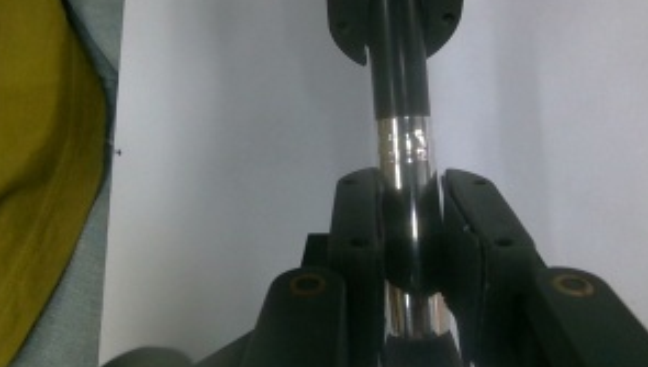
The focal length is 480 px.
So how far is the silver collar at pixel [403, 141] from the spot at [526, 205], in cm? 8.8
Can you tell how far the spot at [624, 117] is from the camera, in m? 0.150
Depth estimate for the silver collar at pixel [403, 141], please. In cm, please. 8.5
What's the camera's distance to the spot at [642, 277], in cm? 14.5
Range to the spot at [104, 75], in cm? 26.9
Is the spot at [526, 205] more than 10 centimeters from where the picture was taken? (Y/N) Y
